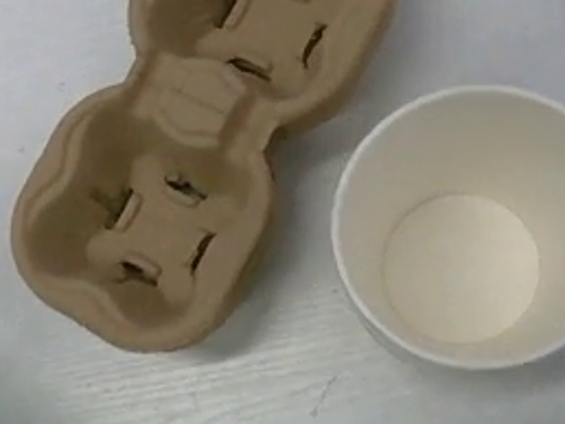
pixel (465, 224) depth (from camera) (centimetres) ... 35.4
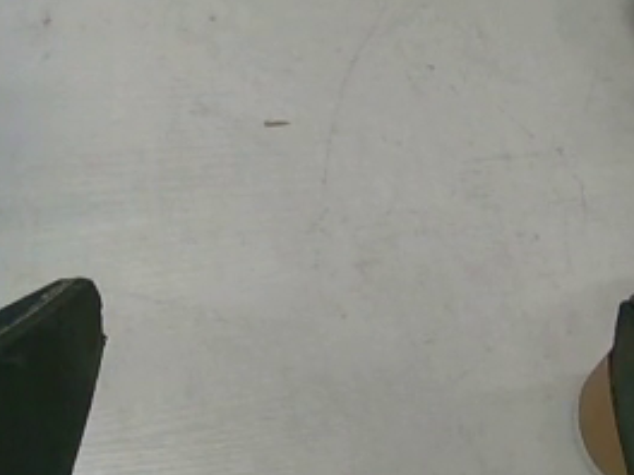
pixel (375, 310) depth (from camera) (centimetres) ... 42.9
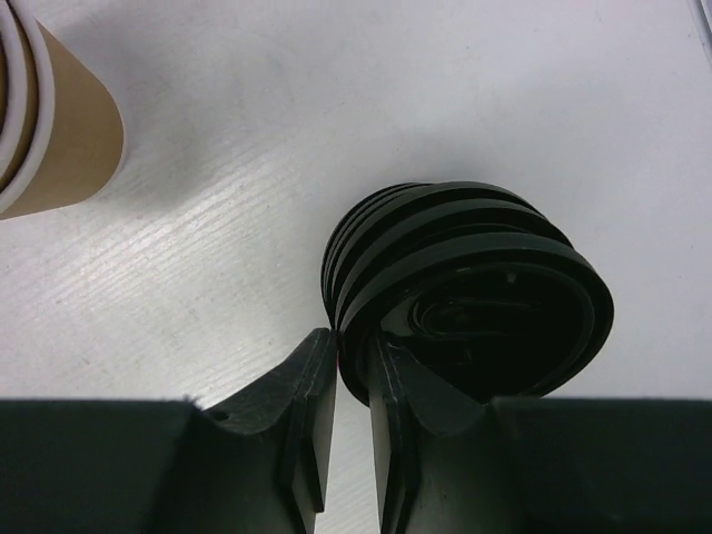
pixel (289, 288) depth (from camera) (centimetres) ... 22.5
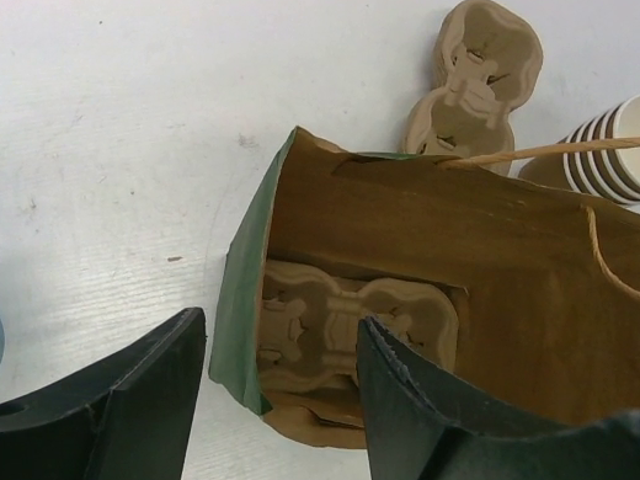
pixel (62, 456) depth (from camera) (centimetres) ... 5.8
